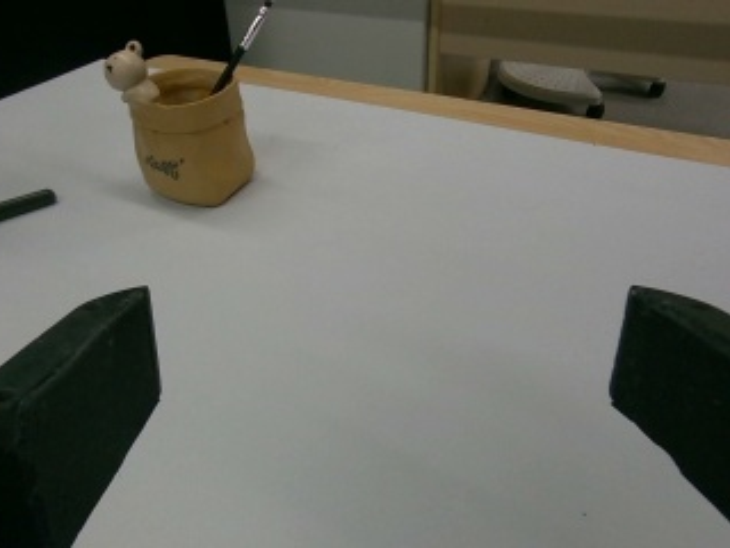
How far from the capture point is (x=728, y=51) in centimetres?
118.3

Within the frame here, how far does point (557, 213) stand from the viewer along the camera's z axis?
0.334 metres

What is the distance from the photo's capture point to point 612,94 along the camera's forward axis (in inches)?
76.89

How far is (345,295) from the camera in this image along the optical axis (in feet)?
0.920

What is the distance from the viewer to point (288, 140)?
1.412ft

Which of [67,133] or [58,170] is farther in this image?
[67,133]

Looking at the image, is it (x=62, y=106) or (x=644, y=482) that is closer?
(x=644, y=482)

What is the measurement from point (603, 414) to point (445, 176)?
0.209 m

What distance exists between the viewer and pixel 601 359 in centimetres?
24.2

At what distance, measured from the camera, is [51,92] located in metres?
0.554

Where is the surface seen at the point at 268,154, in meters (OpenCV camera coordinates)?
(-0.082, -0.101, 0.412)

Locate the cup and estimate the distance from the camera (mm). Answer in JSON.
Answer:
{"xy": [192, 138], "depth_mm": 318}

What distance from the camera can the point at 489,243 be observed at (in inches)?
12.30

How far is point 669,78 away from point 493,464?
1401mm

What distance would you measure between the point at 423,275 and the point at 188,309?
5.36 inches

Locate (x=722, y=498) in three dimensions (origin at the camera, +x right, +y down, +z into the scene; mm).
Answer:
(52, 33, 75)

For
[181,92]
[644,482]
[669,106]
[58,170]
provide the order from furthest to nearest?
[669,106]
[58,170]
[181,92]
[644,482]

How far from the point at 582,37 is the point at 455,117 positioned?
1057 millimetres
